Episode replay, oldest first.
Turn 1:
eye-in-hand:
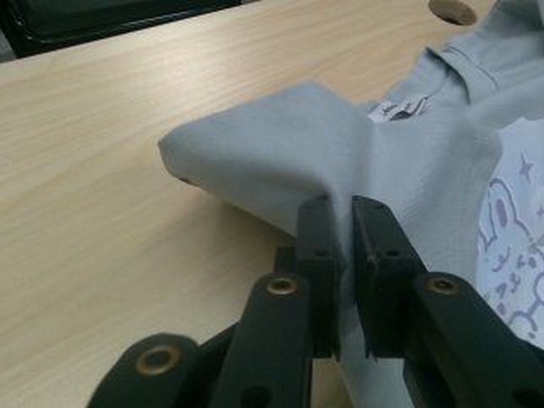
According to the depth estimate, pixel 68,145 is 0.22m from the camera.
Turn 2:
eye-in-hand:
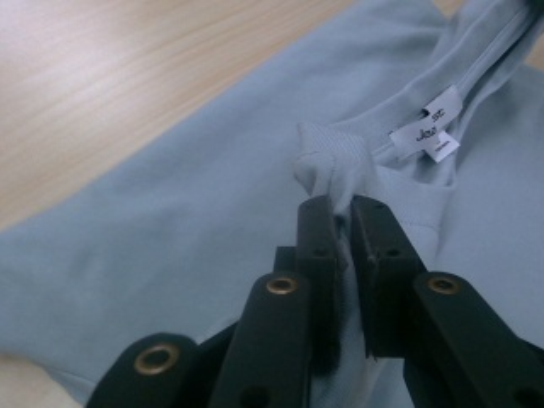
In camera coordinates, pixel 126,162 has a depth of 0.21m.
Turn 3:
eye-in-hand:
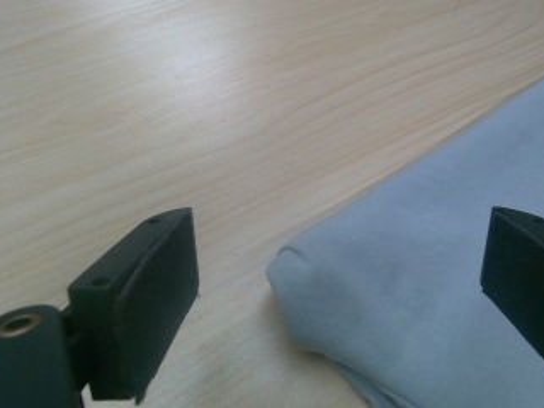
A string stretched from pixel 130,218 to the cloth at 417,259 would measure 0.13m.
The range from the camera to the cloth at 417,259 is 0.16m.
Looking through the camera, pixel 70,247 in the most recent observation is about 0.16m away.
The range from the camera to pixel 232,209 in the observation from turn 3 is 0.17m.
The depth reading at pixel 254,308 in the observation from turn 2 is 0.07m.
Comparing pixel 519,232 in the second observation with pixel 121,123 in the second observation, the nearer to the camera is pixel 519,232 in the second observation.
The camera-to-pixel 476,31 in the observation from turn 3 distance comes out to 0.27m.
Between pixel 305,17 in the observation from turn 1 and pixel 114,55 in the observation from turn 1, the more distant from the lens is pixel 305,17 in the observation from turn 1.
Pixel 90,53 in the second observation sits 0.26m from the camera.
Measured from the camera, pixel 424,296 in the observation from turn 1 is 0.07m away.
